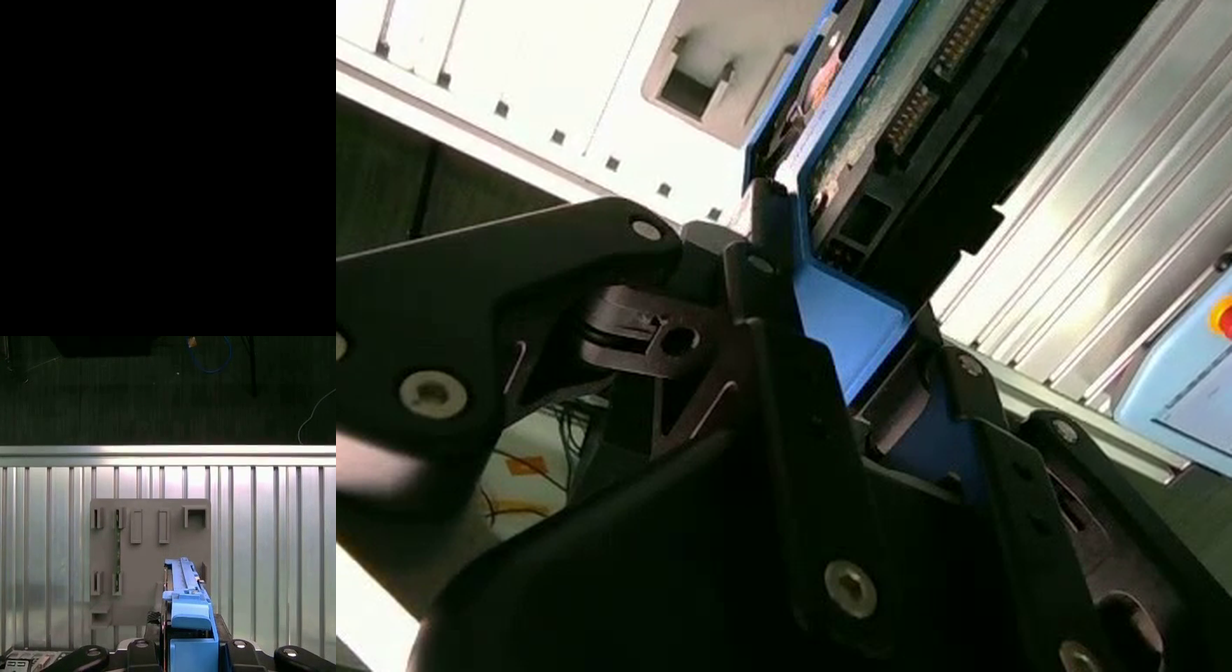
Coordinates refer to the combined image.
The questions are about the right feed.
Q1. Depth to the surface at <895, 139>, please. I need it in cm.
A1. Roughly 12.7 centimetres from the viewpoint.

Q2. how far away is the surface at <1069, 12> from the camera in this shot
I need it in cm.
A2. Looks like 11.2 centimetres.

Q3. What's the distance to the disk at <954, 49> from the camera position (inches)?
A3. I'd estimate 4.7 inches.

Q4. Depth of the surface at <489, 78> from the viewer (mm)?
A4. Looks like 440 millimetres.

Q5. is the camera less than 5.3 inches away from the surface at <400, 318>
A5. yes

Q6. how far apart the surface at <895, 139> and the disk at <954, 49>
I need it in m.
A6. Straight line: 0.018 metres.

